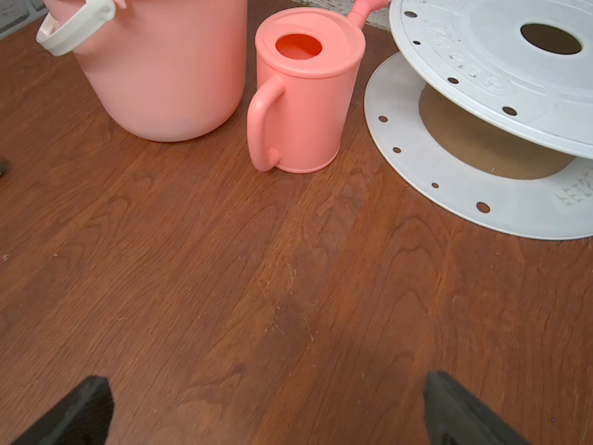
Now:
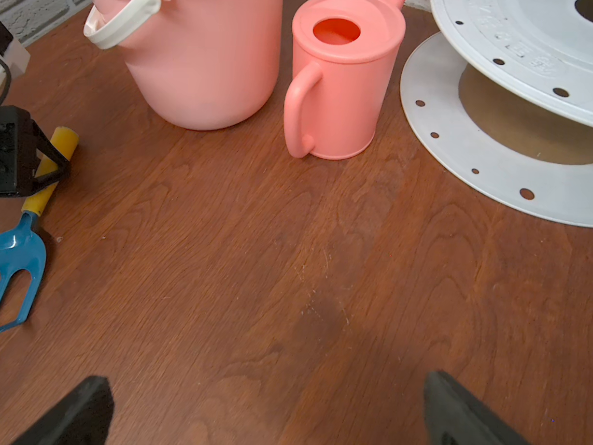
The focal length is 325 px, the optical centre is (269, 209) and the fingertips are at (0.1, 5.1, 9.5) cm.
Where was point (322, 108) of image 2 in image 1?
[286, 122]
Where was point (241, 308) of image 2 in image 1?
[203, 328]
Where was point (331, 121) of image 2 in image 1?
[296, 134]
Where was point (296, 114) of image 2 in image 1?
[259, 127]
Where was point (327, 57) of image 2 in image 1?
[289, 71]
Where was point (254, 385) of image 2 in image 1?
[215, 409]
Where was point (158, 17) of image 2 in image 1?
[114, 24]
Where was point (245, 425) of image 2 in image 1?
out of view
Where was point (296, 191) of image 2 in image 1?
[262, 205]
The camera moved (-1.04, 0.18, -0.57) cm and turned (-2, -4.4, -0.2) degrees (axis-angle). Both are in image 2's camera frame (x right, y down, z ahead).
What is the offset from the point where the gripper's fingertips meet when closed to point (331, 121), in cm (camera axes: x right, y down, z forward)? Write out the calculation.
Same point in image 1: (296, 134)
Lens distortion: small
With the camera's turn undone = (296, 134) rotated by (2, 4.4, 0.2) degrees = (322, 121)
Disparity in x = 322 - 331 = -9 px, too small to triangulate
Estimated depth ≈ 30.9 cm
Right of the camera ≈ 5.9 cm
Down from the camera ≈ -7.8 cm
From the fingertips = (right, down, depth) - fingertips = (5.9, -7.8, 30.9) - (0.1, 5.1, 9.5) = (5.8, -12.9, 21.4) cm
Between the fingers? no
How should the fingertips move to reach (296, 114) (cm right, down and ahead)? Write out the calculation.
Same point in image 1: (259, 127)
Lens distortion: small
With the camera's turn undone = (259, 127) rotated by (2, 4.4, 0.2) degrees = (284, 115)
Disparity in x = 284 - 296 = -12 px
Pixels from centre = 284 - 269 = 15 px
Depth = (focal length × move right - pixels from centre × move ahead) / disparity = (325 × (-1.04) - 15 × (-0.57)) / (-12) = (-338 - (-8.55)) / (-12) = -329.45 / (-12) = 27.5 cm
Right of the camera ≈ 2.2 cm
Down from the camera ≈ -7.4 cm
From the fingertips = (right, down, depth) - fingertips = (2.2, -7.4, 27.5) - (0.1, 5.1, 9.5) = (2.1, -12.5, 18.0) cm
Between the fingers? no
